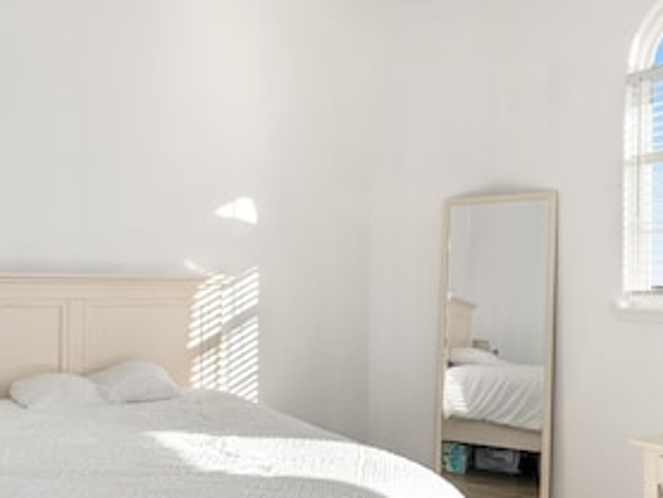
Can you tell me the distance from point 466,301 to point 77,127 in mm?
2170

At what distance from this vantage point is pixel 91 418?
269 centimetres

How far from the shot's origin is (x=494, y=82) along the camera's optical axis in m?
4.10

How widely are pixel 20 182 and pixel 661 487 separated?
2924 mm

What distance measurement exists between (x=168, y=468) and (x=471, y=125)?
283 centimetres

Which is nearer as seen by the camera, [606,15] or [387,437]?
[606,15]

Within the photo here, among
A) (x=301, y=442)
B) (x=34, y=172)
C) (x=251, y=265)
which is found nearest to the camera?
(x=301, y=442)

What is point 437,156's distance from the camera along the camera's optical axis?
437 centimetres

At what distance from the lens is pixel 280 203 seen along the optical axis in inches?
167

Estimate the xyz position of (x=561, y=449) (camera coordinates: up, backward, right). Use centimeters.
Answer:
(-99, -368, 112)

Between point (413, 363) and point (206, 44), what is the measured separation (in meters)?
2.11

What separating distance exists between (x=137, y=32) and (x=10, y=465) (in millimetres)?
2482

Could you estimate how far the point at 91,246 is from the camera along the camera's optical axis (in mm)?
3590

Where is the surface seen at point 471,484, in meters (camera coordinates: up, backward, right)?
(-1.27, -4.00, 0.74)

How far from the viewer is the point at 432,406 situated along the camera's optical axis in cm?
427

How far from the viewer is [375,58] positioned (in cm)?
466

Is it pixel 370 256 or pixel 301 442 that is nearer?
pixel 301 442

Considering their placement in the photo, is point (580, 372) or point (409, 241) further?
point (409, 241)

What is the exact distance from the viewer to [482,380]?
3963 mm

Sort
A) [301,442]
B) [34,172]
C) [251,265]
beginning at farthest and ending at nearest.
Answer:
1. [251,265]
2. [34,172]
3. [301,442]

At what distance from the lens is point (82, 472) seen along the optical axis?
192 centimetres

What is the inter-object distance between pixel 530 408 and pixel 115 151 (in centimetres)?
241

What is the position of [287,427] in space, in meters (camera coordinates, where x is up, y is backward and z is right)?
(-0.62, -2.57, -0.15)
